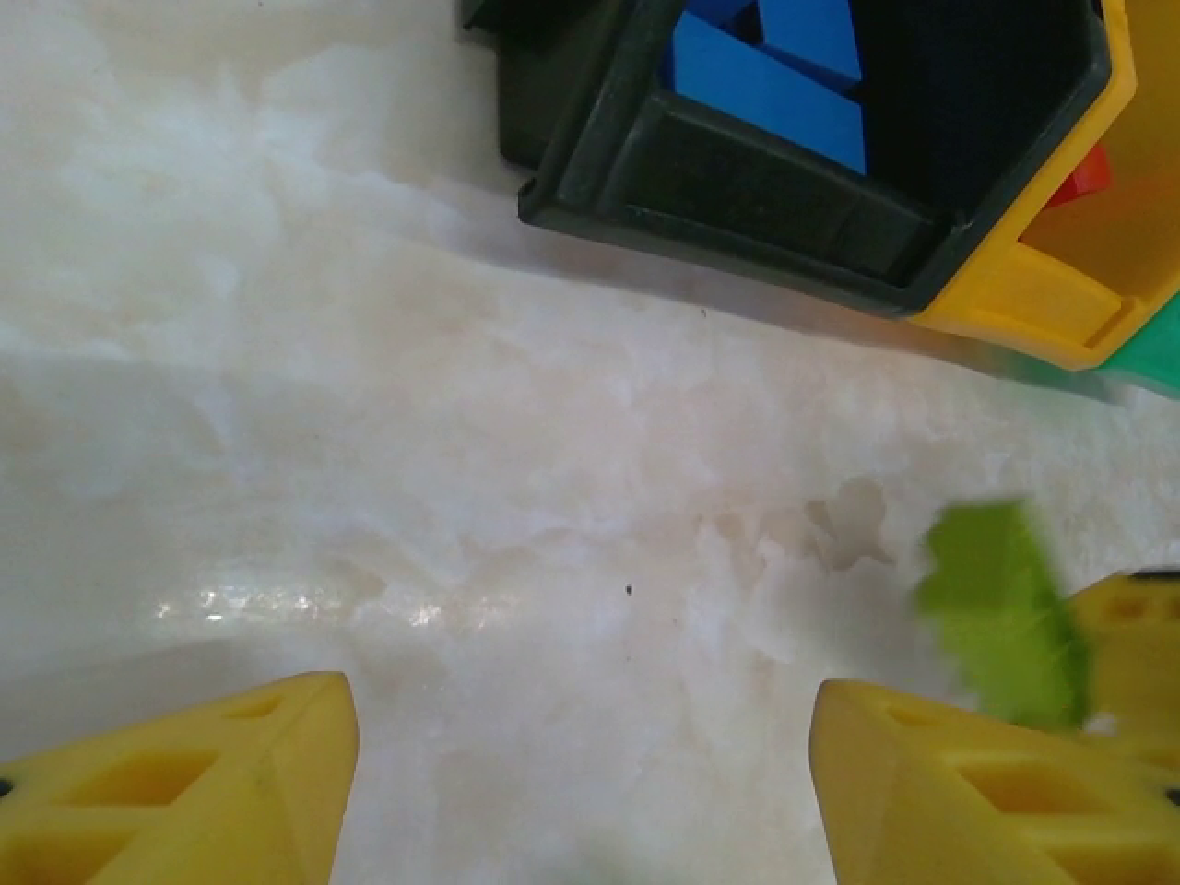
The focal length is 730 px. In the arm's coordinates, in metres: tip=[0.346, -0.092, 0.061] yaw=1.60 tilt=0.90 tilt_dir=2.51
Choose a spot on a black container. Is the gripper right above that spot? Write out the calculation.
Black container: at (738, 187)
Where the gripper would land: (421, 681)
Offset right in the picture ≈ 0.041 m
Offset up in the picture ≈ 0.093 m
Picture right, in the arm's axes = (cos(yaw), sin(yaw)) = (cos(1.60), sin(1.60)) = (-0.029, 1.000)
Picture up, in the arm's axes = (-sin(yaw), cos(yaw)) = (-1.000, -0.029)
Move = offset right × picture right + offset up × picture up = 0.041 × (-0.029, 1.000) + 0.093 × (-1.000, -0.029) = (-0.094, 0.038) m
Goal = tip + move = (0.346, -0.092) + (-0.094, 0.038) = (0.252, -0.054) m
Distance to move = √((-0.094)² + 0.038²) = 0.101 m
Lined up (within 0.02 m)? 0.101 ≥ 0.02, so no
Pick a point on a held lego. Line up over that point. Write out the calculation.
Held lego: at (1002, 609)
Where the gripper would land: (421, 681)
Offset right in the picture ≈ 0.113 m
Offset up in the picture ≈ 0.013 m
Picture right, in the arm's axes = (cos(yaw), sin(yaw)) = (cos(1.60), sin(1.60)) = (-0.029, 1.000)
Picture up, in the arm's axes = (-sin(yaw), cos(yaw)) = (-1.000, -0.029)
Move = offset right × picture right + offset up × picture up = 0.113 × (-0.029, 1.000) + 0.013 × (-1.000, -0.029) = (-0.016, 0.113) m
Goal = tip + move = (0.346, -0.092) + (-0.016, 0.113) = (0.330, 0.021) m
Distance to move = √((-0.016)² + 0.113²) = 0.114 m
Lined up before the move (within 0.02 m)? 0.114 ≥ 0.02, so no
